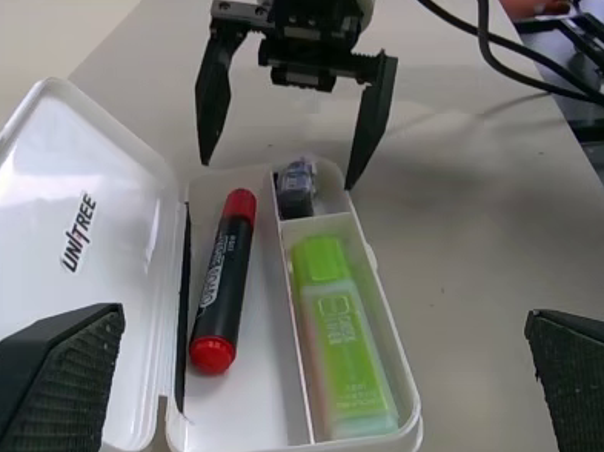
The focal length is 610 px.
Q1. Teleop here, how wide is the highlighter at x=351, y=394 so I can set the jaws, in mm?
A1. 26 mm

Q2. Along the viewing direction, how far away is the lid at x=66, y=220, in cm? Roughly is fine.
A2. 24 cm

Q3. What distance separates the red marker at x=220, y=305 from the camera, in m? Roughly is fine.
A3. 0.24 m

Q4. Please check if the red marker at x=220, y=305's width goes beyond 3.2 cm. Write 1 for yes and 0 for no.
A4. 0

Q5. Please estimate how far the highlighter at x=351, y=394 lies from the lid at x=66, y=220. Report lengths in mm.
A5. 130 mm

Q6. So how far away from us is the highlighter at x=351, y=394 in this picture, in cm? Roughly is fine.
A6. 21 cm

